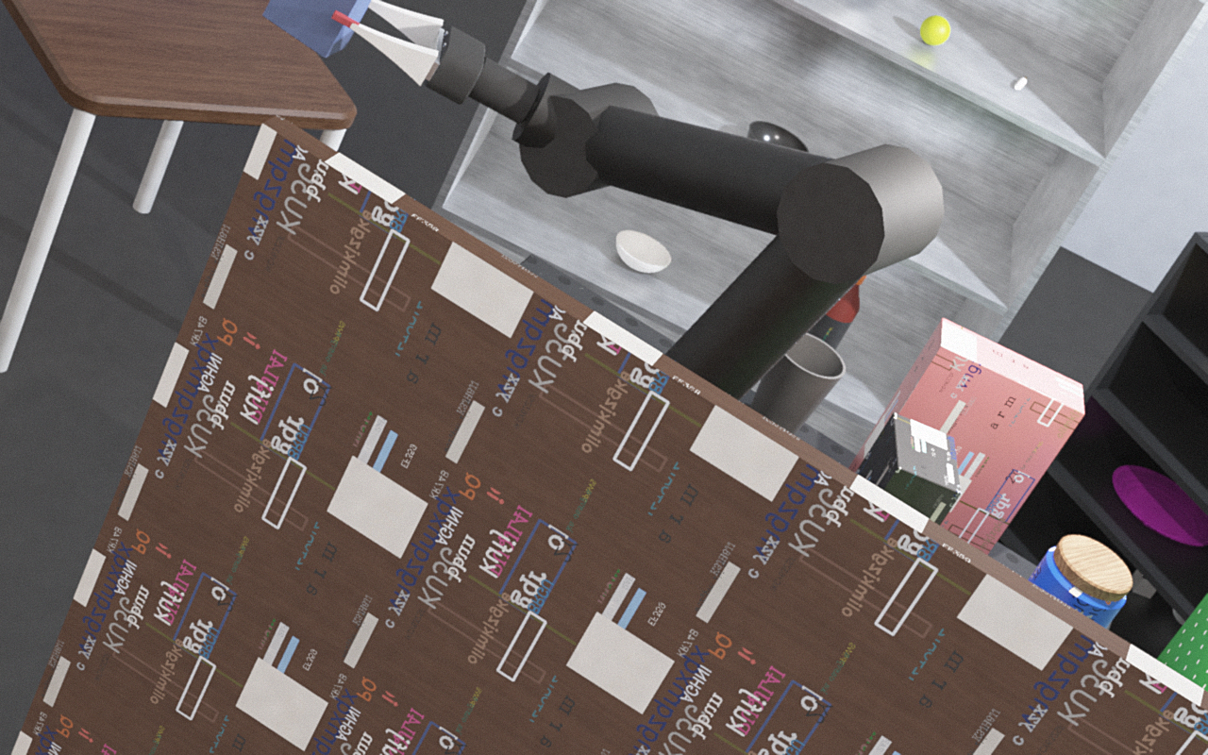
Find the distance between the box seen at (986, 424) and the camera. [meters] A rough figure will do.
~2.2 metres.
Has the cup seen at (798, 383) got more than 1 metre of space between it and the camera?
Yep.
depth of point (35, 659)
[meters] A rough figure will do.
~2.6 metres.
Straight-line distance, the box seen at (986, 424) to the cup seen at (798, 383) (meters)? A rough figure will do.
~0.2 metres.
